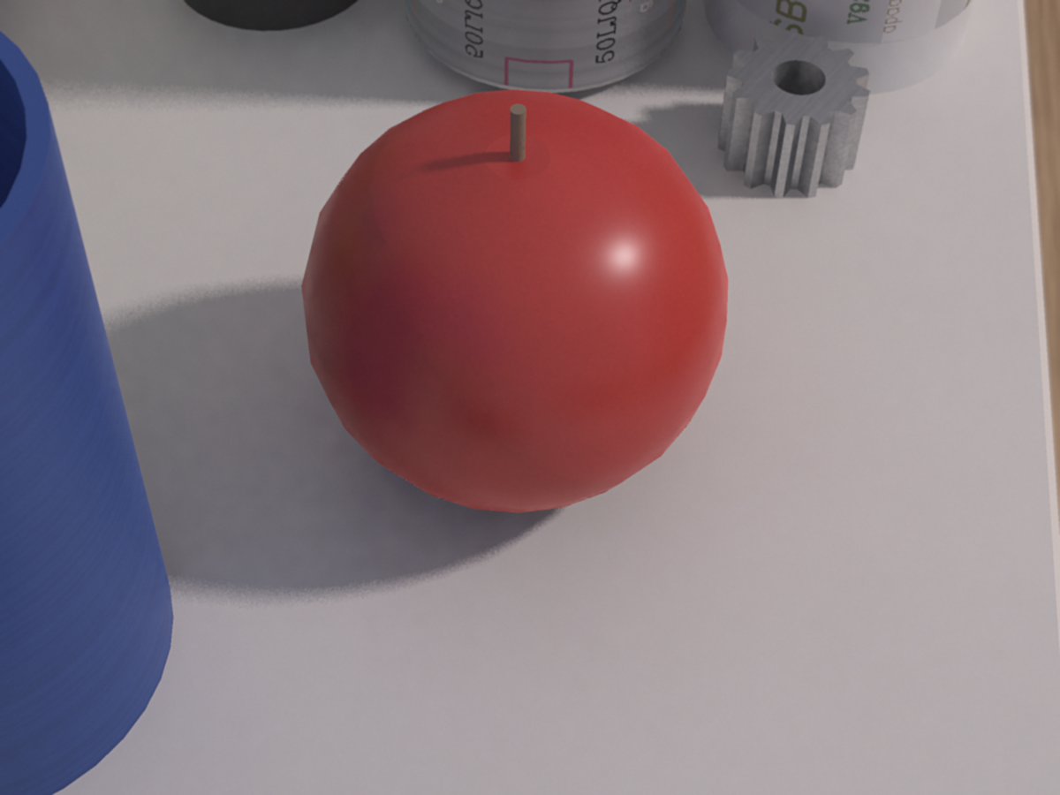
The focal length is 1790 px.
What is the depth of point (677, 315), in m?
0.29
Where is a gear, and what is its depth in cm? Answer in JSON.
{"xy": [792, 114], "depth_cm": 37.1}
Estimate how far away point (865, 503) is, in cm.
33.3
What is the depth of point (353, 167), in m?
0.31
